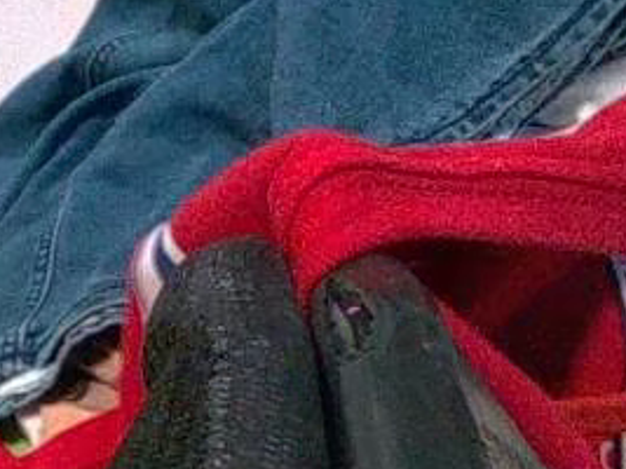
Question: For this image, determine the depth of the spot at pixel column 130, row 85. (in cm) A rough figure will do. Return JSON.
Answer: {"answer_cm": 40}

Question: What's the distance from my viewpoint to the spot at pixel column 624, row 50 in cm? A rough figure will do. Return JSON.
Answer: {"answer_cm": 33}

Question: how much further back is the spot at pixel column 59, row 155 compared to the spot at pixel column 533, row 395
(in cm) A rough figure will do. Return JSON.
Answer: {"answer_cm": 31}

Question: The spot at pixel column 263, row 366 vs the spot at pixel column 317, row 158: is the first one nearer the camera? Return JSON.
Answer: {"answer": true}

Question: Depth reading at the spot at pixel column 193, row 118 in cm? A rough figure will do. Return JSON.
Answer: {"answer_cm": 35}

